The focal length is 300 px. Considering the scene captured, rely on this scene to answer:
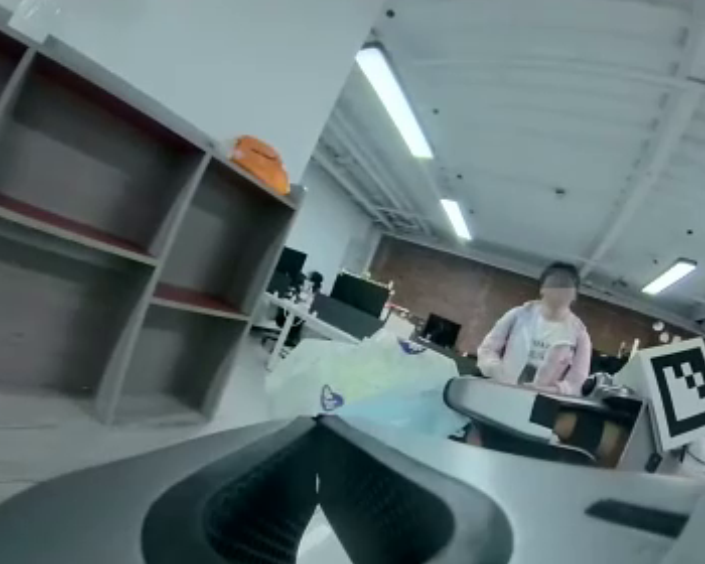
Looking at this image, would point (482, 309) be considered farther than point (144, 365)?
Yes

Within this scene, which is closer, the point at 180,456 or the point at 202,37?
the point at 180,456

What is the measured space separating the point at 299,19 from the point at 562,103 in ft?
6.129

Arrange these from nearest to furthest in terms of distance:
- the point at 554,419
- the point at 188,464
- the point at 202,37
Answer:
the point at 188,464 < the point at 554,419 < the point at 202,37

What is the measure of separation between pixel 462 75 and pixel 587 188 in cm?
151.7

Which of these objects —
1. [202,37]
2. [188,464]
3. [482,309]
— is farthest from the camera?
[482,309]

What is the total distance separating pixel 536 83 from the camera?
5.029 feet

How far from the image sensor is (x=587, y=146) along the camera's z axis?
1.823 m

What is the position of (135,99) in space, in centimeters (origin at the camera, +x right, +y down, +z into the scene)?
(-28.9, -24.6, 30.9)

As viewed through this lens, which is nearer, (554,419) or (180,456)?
(180,456)

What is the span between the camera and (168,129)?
1.242 feet

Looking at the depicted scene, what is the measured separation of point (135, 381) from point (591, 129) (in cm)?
268.9

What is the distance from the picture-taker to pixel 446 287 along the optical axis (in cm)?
458.4

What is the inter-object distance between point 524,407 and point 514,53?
201.6 cm

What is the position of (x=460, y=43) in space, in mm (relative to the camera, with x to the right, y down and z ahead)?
(677, -1404, 1482)

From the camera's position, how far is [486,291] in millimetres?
4376

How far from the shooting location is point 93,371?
48.0 cm

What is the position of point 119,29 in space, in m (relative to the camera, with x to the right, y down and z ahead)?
(-0.361, -0.402, 0.307)

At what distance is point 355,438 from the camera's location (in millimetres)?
91

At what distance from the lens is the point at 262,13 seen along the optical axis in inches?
19.27

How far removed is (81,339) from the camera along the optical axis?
0.443 metres

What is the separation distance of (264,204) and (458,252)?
4.254 metres

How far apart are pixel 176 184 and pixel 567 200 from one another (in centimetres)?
322.6
